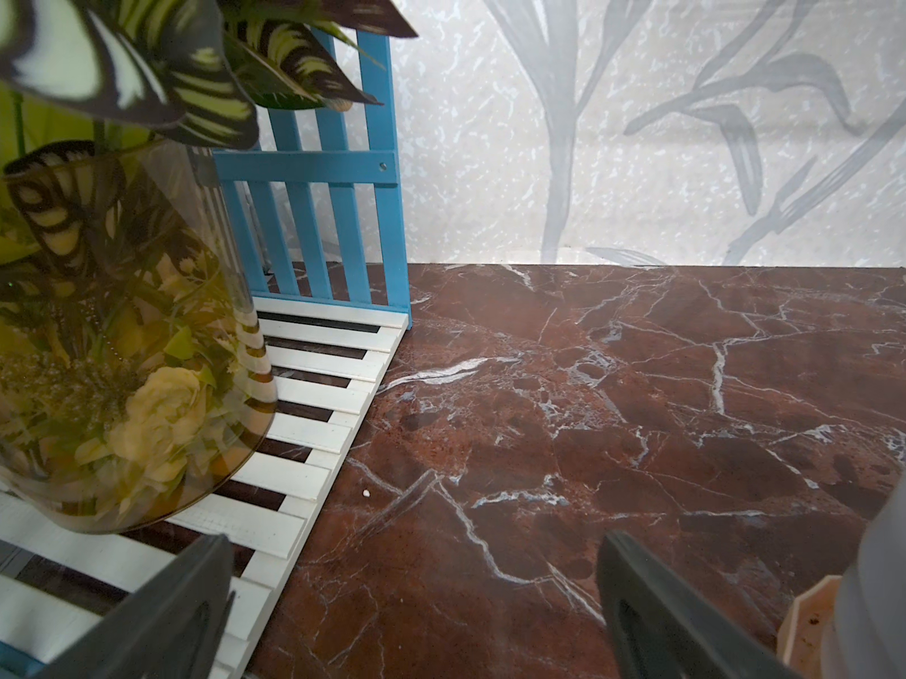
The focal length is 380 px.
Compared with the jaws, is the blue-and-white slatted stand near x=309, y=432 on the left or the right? left
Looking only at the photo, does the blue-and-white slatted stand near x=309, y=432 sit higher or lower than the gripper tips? higher
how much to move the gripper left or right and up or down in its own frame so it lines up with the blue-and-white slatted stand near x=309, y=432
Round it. left 0.07 m and down 0.07 m
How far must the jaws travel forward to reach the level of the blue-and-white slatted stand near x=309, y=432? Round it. around 0.13 m
